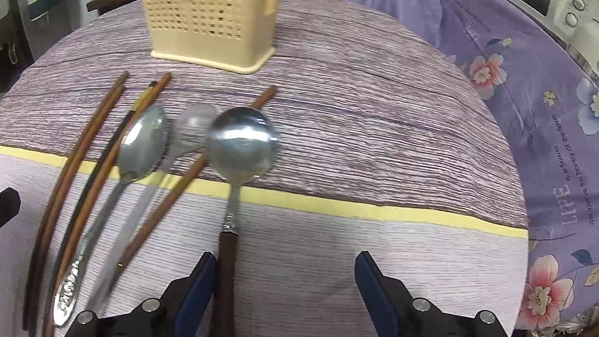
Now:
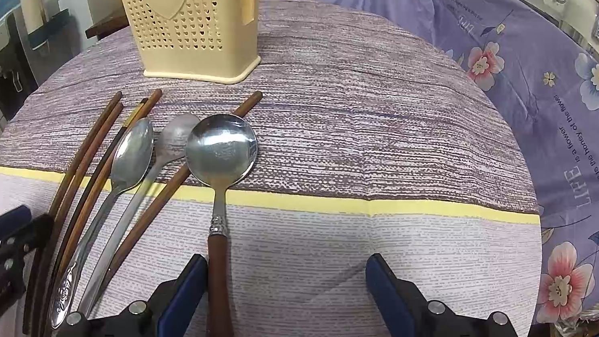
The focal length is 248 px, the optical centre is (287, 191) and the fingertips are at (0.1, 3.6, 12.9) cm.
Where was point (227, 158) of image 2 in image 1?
[247, 154]
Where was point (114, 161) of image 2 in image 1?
[121, 147]
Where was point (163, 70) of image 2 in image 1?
[172, 53]
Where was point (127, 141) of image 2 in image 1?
[138, 128]
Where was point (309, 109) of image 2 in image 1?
[323, 109]
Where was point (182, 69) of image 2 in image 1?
[194, 54]
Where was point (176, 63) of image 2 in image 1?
[188, 46]
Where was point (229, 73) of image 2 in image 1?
[243, 63]
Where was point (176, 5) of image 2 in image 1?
out of view
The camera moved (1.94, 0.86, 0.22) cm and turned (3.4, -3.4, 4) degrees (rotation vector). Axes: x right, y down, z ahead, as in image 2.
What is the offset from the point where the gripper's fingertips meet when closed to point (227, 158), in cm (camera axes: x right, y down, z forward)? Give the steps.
Same point in image 1: (247, 154)
Lens distortion: small
Corrected for the turn = (247, 154) rotated by (-3.4, 3.4, -4) degrees = (260, 171)
Disparity in x = 260 - 227 = 33 px
Pixels from centre = 260 - 287 = -27 px
Depth = (focal length * move right - pixels from centre * move ahead) / disparity = (248 * 1.94 - (-27) * 0.22) / 33 = (481.12 - (-5.94)) / 33 = 487.06 / 33 = 14.8 cm
Right of the camera = (x - centre x) * depth / focal length = (227 - 287) * 14.8 / 248 = -3.6 cm
Down from the camera = (y - centre y) * depth / focal length = (158 - 191) * 14.8 / 248 = -2.0 cm
Offset = (right, down, depth) - fingertips = (-3.6, -2.0, 14.8) - (0.1, 3.6, 12.9) = (-3.7, -5.6, 1.9) cm
Between the fingers? no
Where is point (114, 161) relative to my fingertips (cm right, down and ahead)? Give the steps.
Same point in image 1: (121, 147)
Lens distortion: too large to triangulate
Depth by eye: about 13.9 cm
Right of the camera: about -11.8 cm
Down from the camera: about -2.1 cm
Offset = (right, down, depth) - fingertips = (-11.8, -2.1, 13.9) - (0.1, 3.6, 12.9) = (-11.9, -5.7, 1.0) cm
Between the fingers? no
